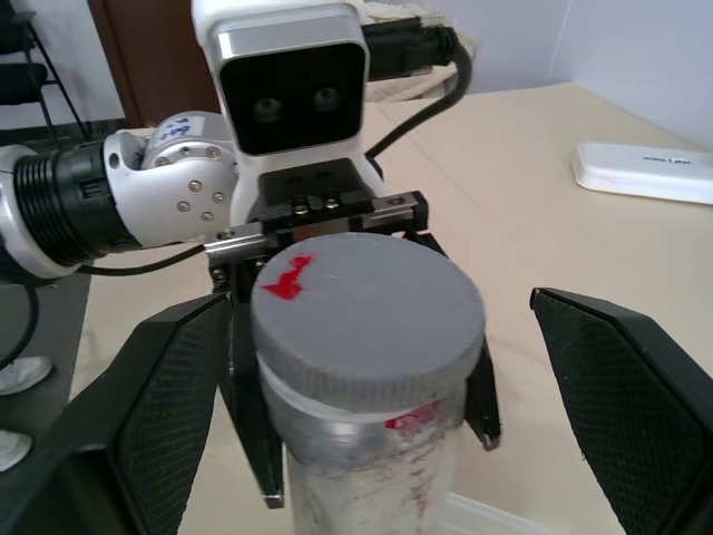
Q: What's the grey lid at x=382, y=329's width? Answer in millimetres. Tell me briefly.
A: About 46 millimeters.
Q: What distance separates the grey lid at x=382, y=329 from the red strip at x=287, y=287? Answer in millimetres. Answer in a sentence.
A: I get 23 millimeters.
Q: Estimate the camera's range to the red strip at x=287, y=287. Answer in millimetres. Answer in a sentence.
A: Its depth is about 96 millimeters.
